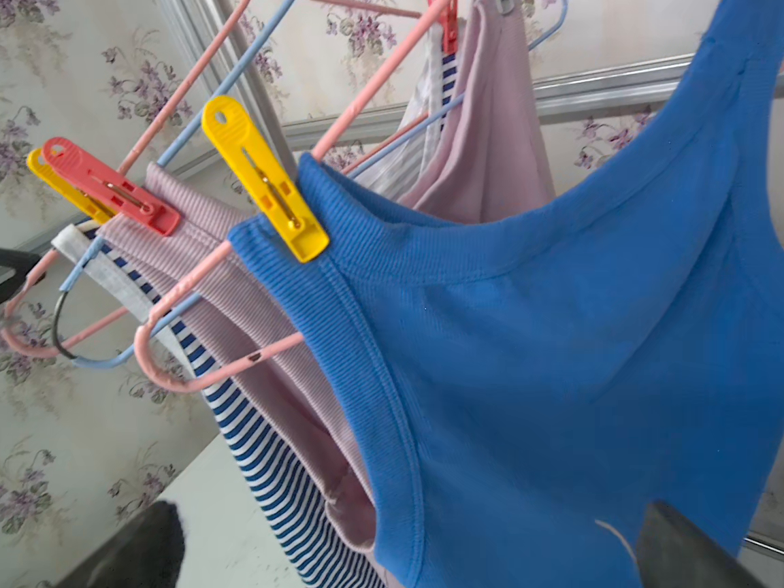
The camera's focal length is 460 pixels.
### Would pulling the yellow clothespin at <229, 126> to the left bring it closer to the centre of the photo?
No

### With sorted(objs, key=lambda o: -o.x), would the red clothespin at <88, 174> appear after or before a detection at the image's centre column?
After

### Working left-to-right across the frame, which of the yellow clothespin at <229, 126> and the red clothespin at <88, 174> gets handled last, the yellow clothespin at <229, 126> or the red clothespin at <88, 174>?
The yellow clothespin

